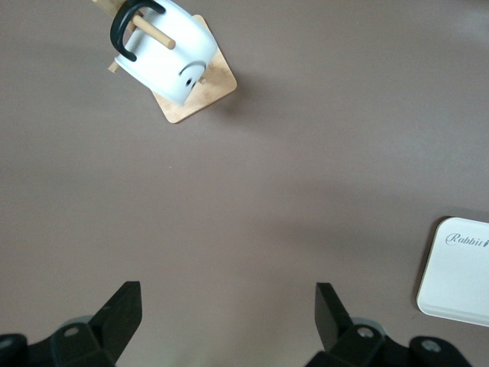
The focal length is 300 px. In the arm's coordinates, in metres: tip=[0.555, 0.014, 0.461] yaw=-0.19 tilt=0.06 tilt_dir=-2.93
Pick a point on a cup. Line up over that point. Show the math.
Cup: pixel (169, 72)
Going straight down, the gripper lands at: (254, 191)
Offset right in the image ≈ -0.082 m
Offset up in the image ≈ 0.171 m
Image right, in the arm's axes = (cos(yaw), sin(yaw)) = (cos(-0.19), sin(-0.19)) = (0.982, -0.189)
Image up, in the arm's axes = (-sin(yaw), cos(yaw)) = (0.189, 0.982)
Move = offset right × image right + offset up × image up = -0.082 × (0.982, -0.189) + 0.171 × (0.189, 0.982) = (-0.048, 0.183) m
Target = tip + move = (0.555, 0.014) + (-0.048, 0.183) = (0.507, 0.197) m
Distance to move = √((-0.048)² + 0.183²) = 0.189 m
Already lined up (within 0.02 m)? 0.189 ≥ 0.02, so no
